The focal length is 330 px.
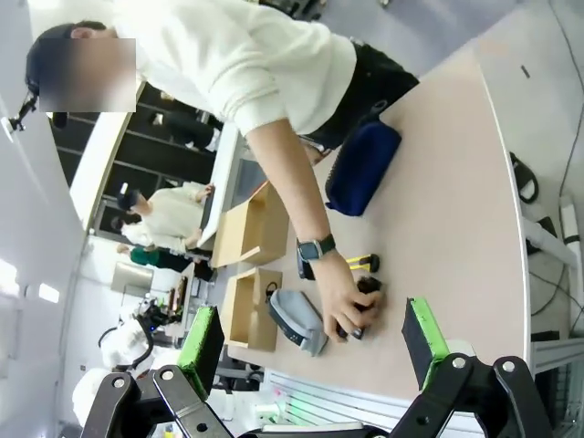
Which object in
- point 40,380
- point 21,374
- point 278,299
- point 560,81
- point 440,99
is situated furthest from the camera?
point 40,380

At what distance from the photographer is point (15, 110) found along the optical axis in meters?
1.792

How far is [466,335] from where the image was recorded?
40.7 cm

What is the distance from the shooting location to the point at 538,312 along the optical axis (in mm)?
939

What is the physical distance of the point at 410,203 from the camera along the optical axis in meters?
0.586

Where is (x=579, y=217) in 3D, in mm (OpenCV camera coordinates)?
(1067, -30, 896)

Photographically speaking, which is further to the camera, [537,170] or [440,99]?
[537,170]

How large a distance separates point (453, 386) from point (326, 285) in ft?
1.662

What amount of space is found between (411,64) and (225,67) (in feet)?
6.179

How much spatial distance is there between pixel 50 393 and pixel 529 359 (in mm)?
6194

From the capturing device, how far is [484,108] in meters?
0.460

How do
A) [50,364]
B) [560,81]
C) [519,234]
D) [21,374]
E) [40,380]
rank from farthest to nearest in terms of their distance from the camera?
[50,364] → [40,380] → [21,374] → [560,81] → [519,234]

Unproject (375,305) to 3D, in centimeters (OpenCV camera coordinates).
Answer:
(15.3, 14.5, 58.3)

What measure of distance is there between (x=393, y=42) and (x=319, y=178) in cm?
196.5

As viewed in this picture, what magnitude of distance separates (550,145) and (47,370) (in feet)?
20.416

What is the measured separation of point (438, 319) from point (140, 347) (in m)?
1.128

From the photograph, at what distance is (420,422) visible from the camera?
0.241 feet

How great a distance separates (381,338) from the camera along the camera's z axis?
56.5cm

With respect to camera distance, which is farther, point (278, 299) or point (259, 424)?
point (259, 424)

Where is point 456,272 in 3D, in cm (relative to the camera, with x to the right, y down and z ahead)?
(24.8, 7.0, 45.4)

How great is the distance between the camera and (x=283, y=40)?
2.332 ft

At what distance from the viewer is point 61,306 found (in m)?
4.585

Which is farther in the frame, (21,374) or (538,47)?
(21,374)
